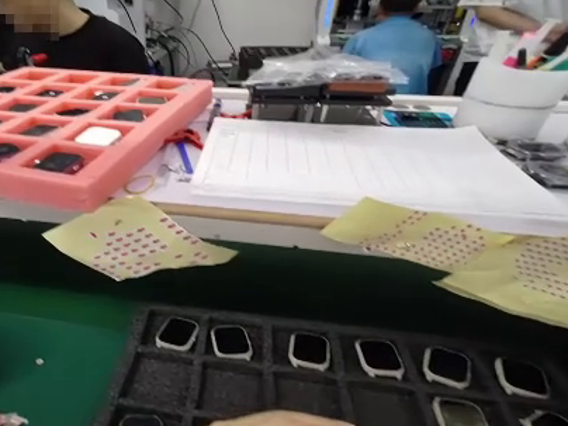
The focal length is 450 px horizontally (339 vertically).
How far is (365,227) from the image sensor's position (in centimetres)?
38.6

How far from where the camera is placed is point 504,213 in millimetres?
421

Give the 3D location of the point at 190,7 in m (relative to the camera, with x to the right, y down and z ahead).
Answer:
(-0.640, -1.911, 2.921)

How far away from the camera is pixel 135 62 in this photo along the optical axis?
3.614 feet

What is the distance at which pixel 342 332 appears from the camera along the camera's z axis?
54.2cm

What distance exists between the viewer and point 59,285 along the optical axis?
1.986 ft

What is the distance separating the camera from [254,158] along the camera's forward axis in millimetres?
457

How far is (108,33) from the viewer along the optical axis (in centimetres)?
104.8

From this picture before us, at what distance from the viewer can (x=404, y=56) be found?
2325 millimetres

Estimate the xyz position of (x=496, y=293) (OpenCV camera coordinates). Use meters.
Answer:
(0.169, 0.088, 0.452)

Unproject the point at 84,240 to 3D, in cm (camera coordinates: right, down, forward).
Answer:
(-19.6, 3.7, 41.2)

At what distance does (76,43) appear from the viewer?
103.2cm

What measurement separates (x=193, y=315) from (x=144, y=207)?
0.219 metres
